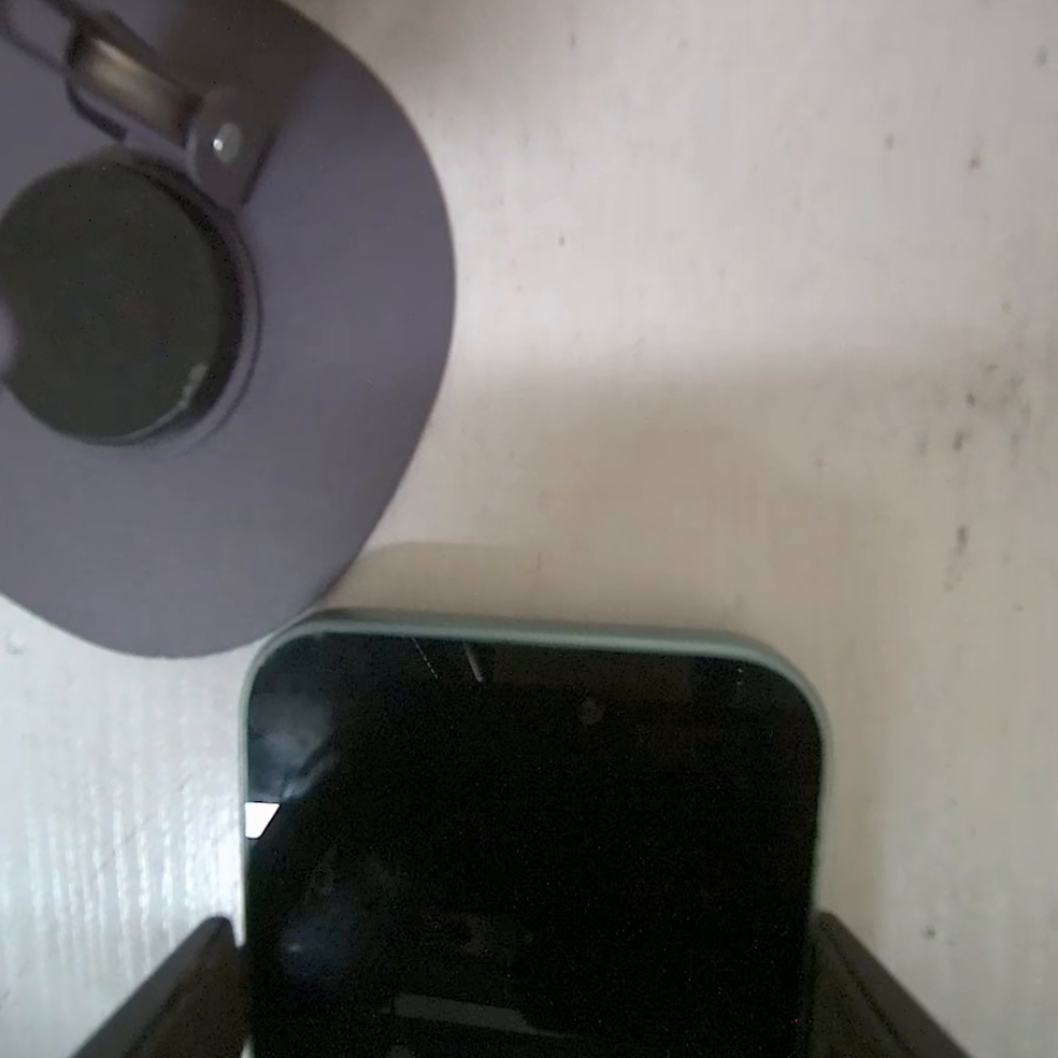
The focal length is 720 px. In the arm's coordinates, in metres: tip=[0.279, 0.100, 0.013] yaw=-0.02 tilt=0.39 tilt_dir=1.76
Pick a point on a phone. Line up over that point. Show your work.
Phone: pixel (531, 921)
Going straight down, the gripper lands at: (515, 956)
Offset right in the image ≈ 0.002 m
Offset up in the image ≈ 0.005 m
Image right, in the arm's axes = (cos(yaw), sin(yaw)) = (cos(-0.02), sin(-0.02)) = (1.000, -0.020)
Image up, in the arm's axes = (-sin(yaw), cos(yaw)) = (0.020, 1.000)
Move = offset right × image right + offset up × image up = 0.002 × (1.000, -0.020) + 0.005 × (0.020, 1.000) = (0.002, 0.005) m
New position = tip + move = (0.279, 0.100) + (0.002, 0.005) = (0.281, 0.105) m
Length of the move = √(0.002² + 0.005²) = 0.005 m
Lined up already (within 0.02 m)? 0.005 < 0.02, so yes
